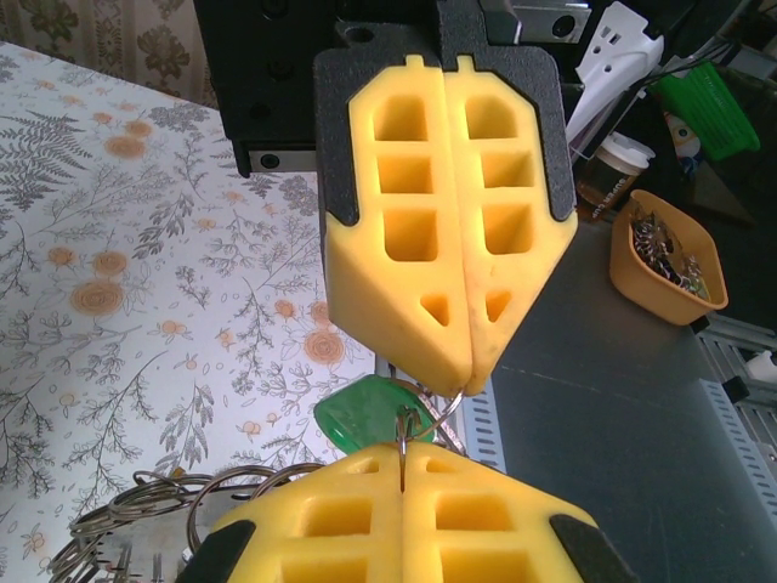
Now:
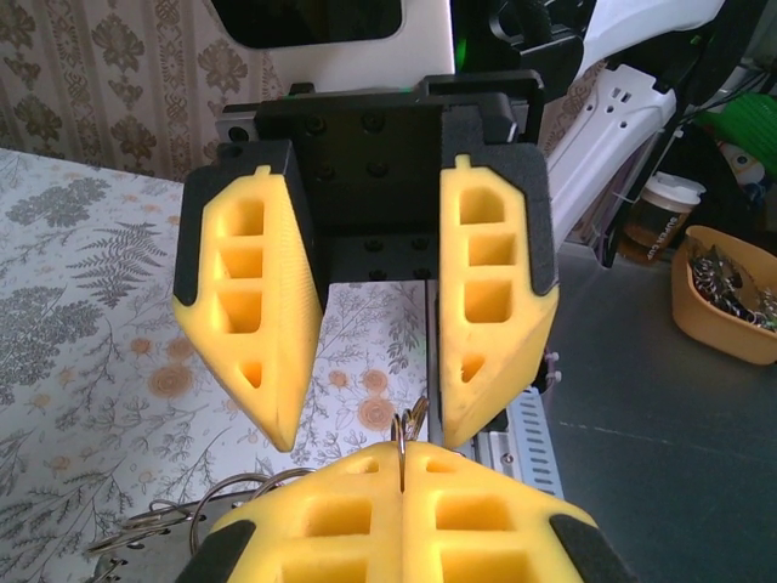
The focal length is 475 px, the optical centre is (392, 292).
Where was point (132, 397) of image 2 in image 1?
[51, 313]
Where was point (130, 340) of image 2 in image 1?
[47, 249]
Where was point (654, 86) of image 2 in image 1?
[645, 30]
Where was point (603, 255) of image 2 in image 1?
hidden
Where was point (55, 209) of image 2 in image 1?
out of view
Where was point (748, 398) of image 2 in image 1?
[665, 354]
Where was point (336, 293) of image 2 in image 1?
[285, 219]
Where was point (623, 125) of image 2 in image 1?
[607, 69]
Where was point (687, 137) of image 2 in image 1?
[644, 101]
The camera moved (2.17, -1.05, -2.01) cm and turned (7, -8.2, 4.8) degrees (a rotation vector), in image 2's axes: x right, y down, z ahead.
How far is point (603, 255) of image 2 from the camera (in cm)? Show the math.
In image 1: hidden, so can't triangulate
Depth ≈ 76.4 cm
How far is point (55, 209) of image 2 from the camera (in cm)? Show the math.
In image 1: out of view, so can't triangulate
Depth ≈ 60.4 cm
